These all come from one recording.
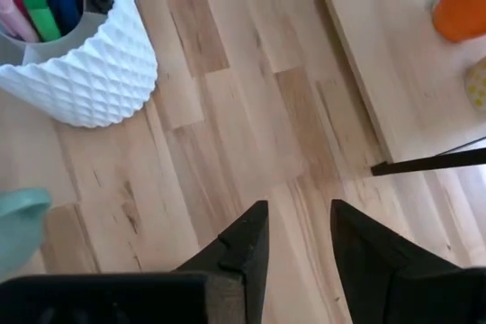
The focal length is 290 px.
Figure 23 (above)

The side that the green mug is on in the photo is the left.
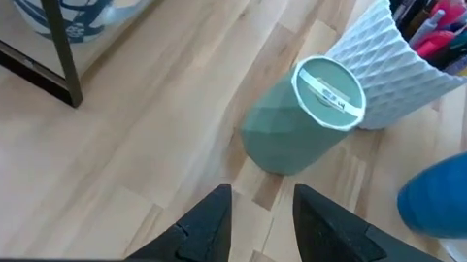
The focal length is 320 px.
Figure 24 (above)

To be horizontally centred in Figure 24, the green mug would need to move left.
